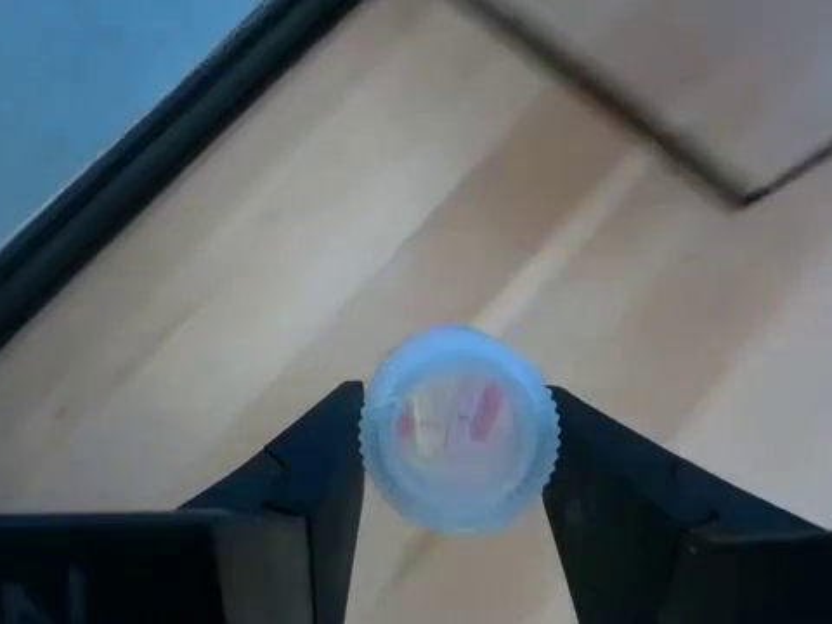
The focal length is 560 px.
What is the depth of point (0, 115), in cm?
26.8
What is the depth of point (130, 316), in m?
0.248
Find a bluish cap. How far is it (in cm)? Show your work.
Pixel: (453, 430)
Opposite edges: (361, 429), (559, 429)
Apparent size = 559 − 361 = 198 px
Real size ≈ 3.1 cm
Distance = focal length × real size ÷ apparent size = 560 × 3.1 ÷ 198 = 8.8 cm
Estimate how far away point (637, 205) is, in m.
0.250
